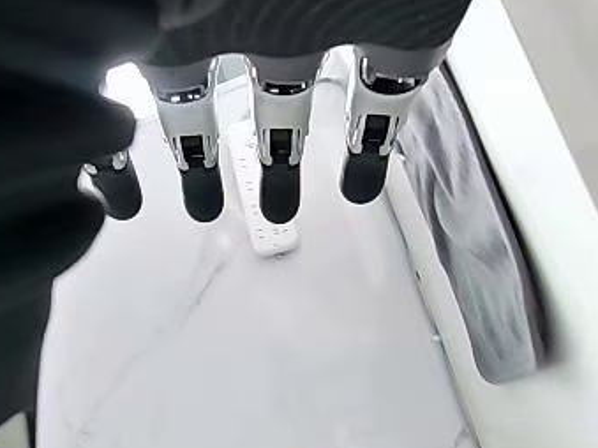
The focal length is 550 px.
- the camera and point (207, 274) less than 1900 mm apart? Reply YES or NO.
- YES
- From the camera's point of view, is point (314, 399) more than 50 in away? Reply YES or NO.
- NO
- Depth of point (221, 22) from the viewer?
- Estimated at 9.0 cm.
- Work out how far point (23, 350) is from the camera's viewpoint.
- It's roughly 6.3 cm from the lens.
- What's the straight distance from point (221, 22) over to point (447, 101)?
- My estimate is 35.4 cm.
